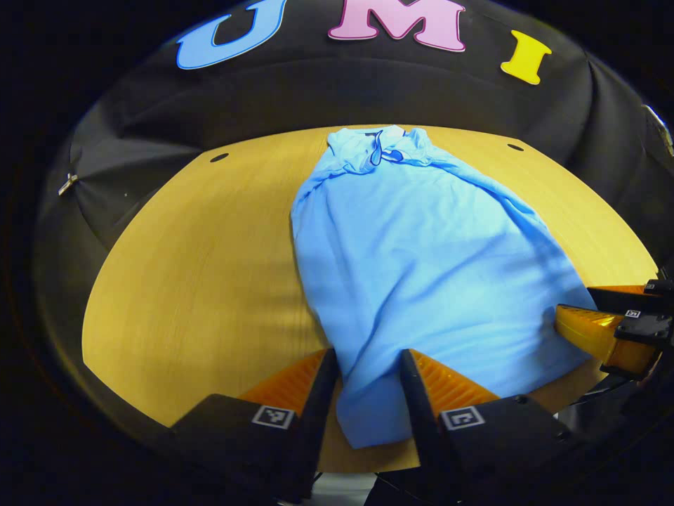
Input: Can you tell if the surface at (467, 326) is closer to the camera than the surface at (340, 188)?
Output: Yes.
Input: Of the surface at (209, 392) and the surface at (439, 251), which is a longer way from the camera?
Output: The surface at (439, 251).
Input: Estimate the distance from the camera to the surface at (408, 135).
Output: Approximately 17.3 in.
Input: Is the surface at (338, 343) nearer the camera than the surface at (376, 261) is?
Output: Yes.
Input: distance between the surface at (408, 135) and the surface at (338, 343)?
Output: Approximately 20.0 in.
